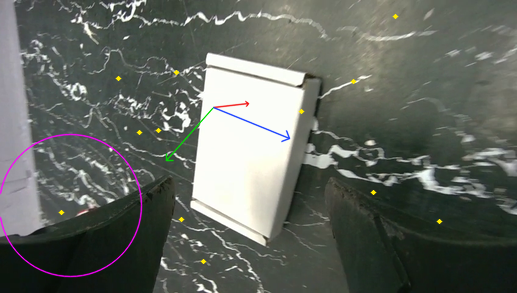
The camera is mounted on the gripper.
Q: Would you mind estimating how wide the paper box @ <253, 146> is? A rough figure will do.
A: 84 mm
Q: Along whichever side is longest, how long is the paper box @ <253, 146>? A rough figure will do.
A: 129 mm
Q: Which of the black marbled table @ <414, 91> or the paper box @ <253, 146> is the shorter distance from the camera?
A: The black marbled table
